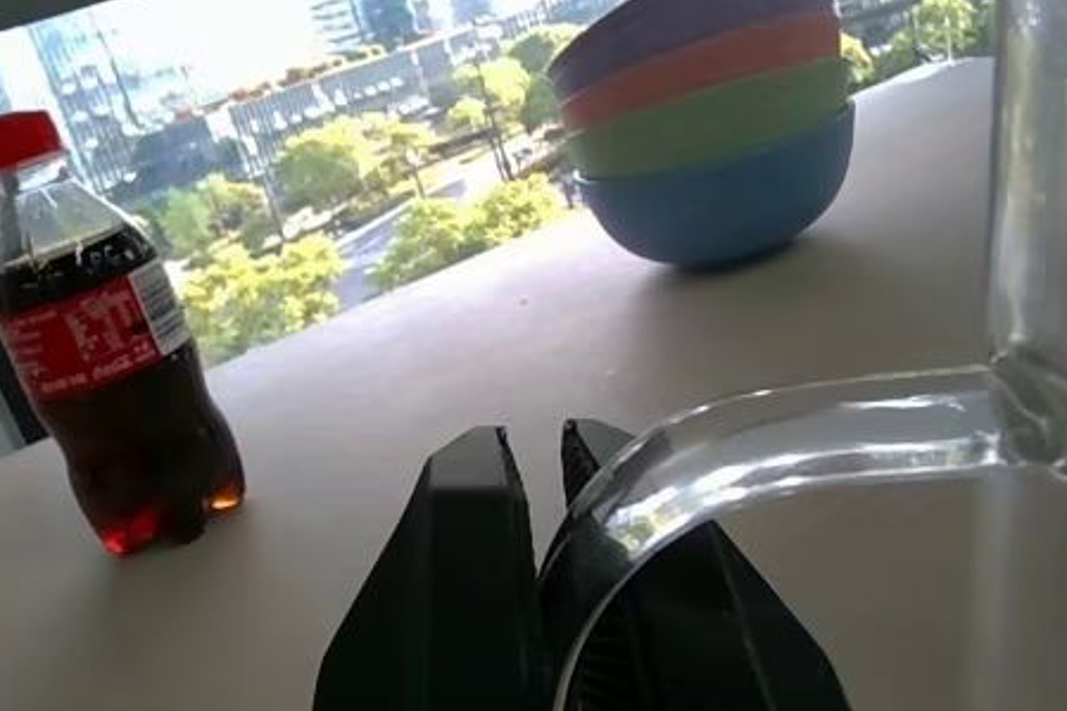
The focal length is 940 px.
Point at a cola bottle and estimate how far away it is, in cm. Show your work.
Pixel: (81, 300)
Edge pixels: (0, 118), (187, 537)
Apparent size = √((187 - 0)² + (537 - 118)²) = 459 px
True size ≈ 15.1 cm
Depth = focal length × true size / apparent size = 940 × 15.1 / 459 = 30.9 cm
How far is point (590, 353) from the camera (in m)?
0.374
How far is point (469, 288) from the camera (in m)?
0.543
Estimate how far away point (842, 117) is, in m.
0.391
